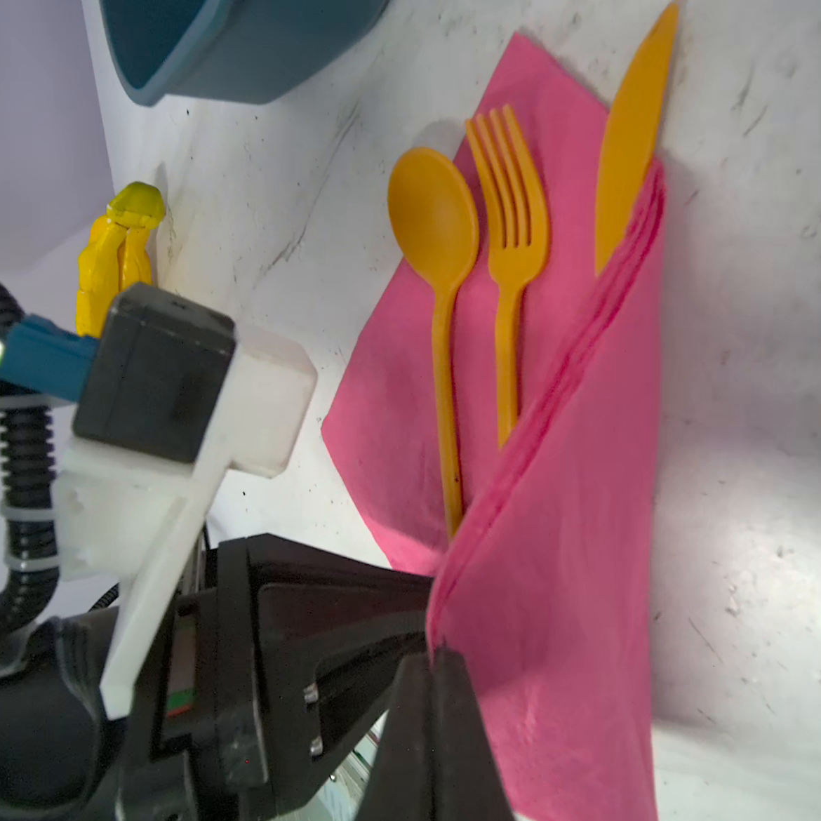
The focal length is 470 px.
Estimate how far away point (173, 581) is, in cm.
11.2
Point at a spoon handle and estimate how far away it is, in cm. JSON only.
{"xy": [448, 443], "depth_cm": 19.1}
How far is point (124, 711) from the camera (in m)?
0.12
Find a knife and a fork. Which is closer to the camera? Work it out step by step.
Knife: pixel (635, 112), depth ≈ 12.2 cm
Fork: pixel (509, 177), depth ≈ 14.7 cm
Comparison: 12.2 < 14.7
Answer: knife
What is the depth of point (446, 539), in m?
0.21
